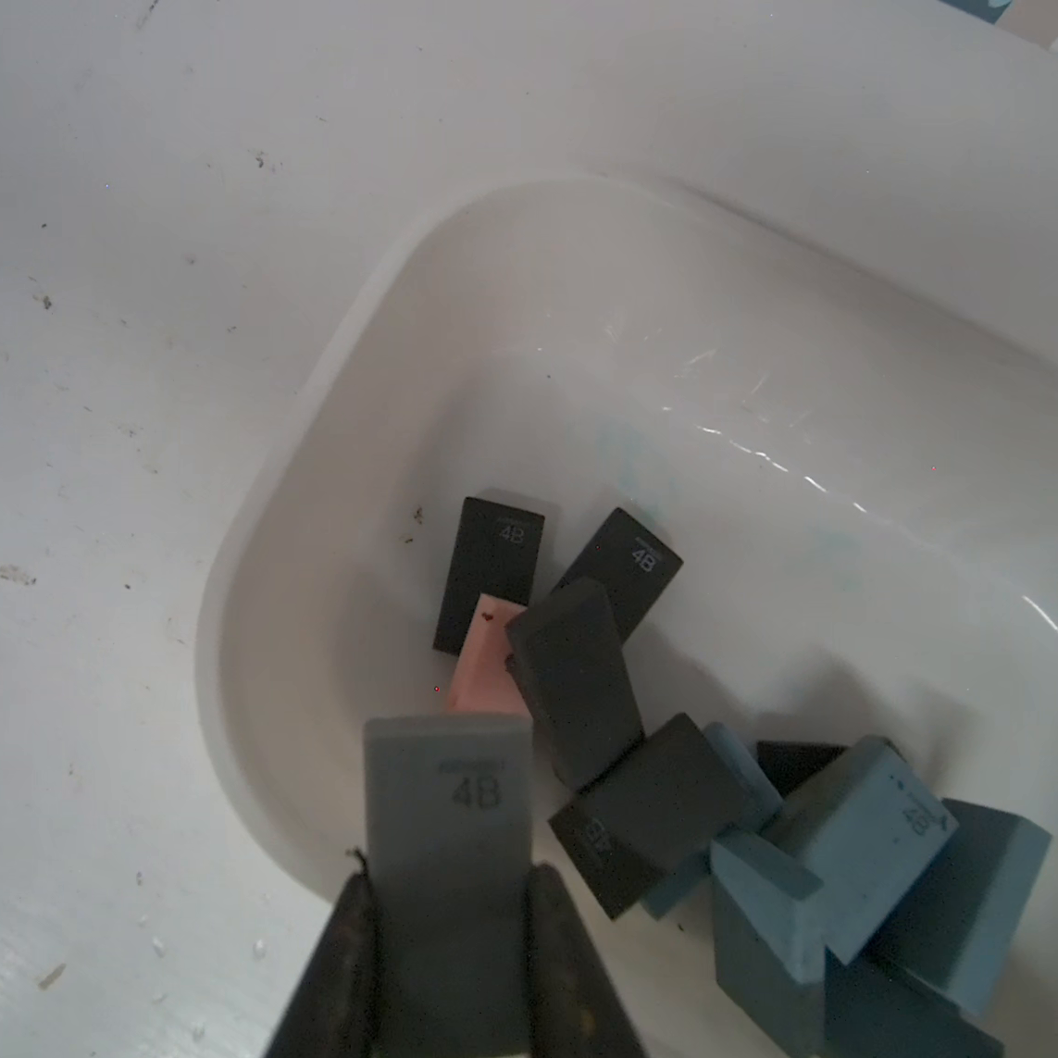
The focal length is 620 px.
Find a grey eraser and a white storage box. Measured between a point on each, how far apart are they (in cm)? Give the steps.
Grey eraser: at (448, 800), depth ≈ 9.0 cm
White storage box: at (251, 578), depth ≈ 13.2 cm
Gap across the image ≈ 5.0 cm
Depth gap = 13.2 − 9.0 = 4.2 cm
Total distance = √(gap across the image² + depth gap²) = √(5.0² + 4.2²) = 6.5 cm
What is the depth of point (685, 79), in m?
0.231
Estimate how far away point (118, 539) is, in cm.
19.5
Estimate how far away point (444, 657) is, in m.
0.187
